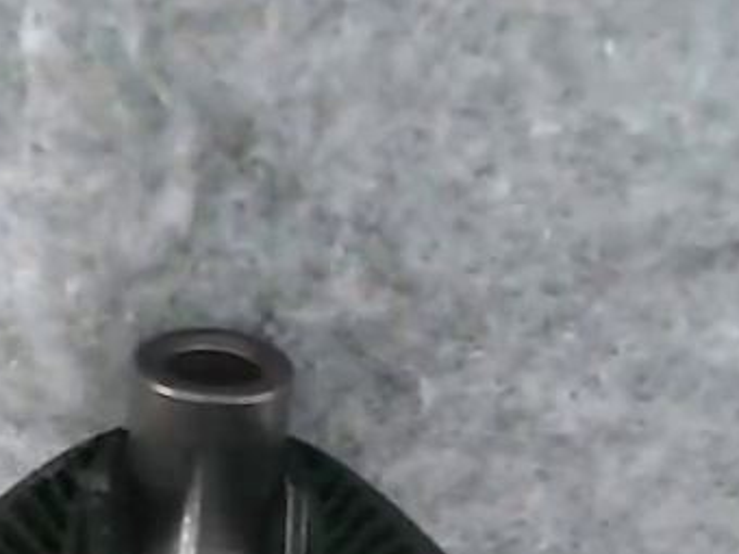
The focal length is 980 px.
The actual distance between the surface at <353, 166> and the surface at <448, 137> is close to 1.1 cm.
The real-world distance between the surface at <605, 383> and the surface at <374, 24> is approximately 5.3 cm.
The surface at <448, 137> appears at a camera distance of 11.4 cm.
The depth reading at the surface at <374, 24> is 10.9 cm.
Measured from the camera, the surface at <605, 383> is 12.8 cm away.
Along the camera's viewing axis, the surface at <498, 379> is 12.6 cm out.
